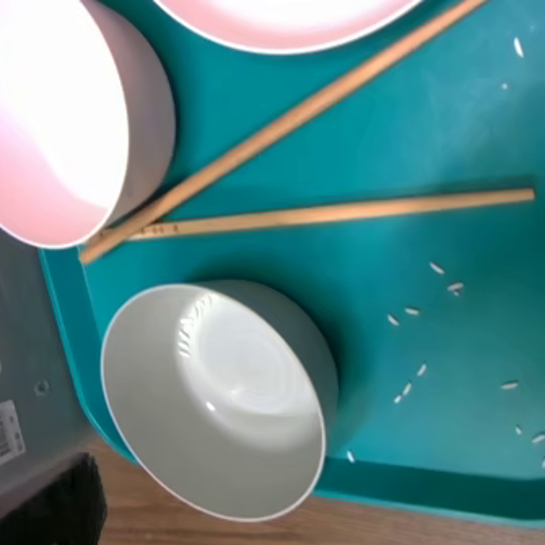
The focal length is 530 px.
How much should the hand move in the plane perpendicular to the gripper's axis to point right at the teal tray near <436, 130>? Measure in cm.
Correction is 4.1 cm right and 4.2 cm up.

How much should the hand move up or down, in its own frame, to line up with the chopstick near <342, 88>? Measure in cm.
It's 5.7 cm up in the gripper's frame.

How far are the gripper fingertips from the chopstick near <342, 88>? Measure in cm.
That's about 16.8 cm.

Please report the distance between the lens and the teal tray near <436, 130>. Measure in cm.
Roughly 21.0 cm.

